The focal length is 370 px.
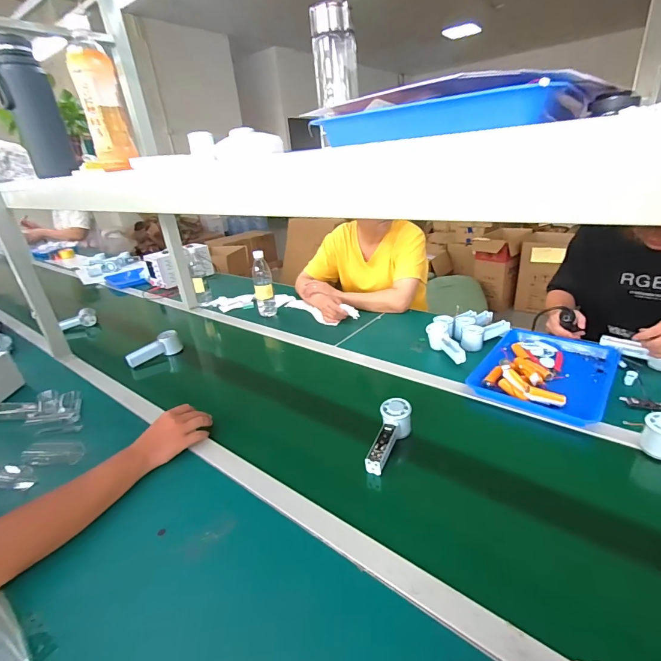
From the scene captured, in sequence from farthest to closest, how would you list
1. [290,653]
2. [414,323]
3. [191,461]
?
[414,323] > [191,461] > [290,653]

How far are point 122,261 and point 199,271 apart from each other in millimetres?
1275

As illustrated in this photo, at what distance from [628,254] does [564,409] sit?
613 millimetres

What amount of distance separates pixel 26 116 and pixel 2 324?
1.098 meters

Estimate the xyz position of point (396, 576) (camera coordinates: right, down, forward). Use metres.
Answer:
(0.085, 0.317, 0.469)

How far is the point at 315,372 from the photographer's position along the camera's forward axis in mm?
1432

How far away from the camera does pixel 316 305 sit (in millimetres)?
1387

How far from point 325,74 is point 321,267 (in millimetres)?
973

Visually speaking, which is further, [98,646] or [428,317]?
[428,317]

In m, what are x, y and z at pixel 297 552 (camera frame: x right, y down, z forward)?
(-0.046, 0.312, 0.518)

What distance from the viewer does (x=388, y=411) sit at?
0.700m

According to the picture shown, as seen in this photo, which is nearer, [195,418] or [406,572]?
[406,572]

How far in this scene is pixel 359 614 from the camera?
0.449 metres

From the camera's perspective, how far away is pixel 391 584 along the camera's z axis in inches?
18.19

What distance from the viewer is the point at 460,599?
1.432 feet

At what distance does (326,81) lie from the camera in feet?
1.961

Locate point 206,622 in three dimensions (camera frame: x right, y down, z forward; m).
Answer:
(-0.156, 0.368, 0.467)

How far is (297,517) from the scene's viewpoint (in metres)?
0.557

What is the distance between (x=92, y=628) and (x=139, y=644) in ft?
0.243

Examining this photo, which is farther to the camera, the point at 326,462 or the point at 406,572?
the point at 326,462

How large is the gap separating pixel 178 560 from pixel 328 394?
3.087ft

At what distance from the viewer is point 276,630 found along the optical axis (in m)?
0.451

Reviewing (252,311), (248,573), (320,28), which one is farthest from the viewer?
(252,311)
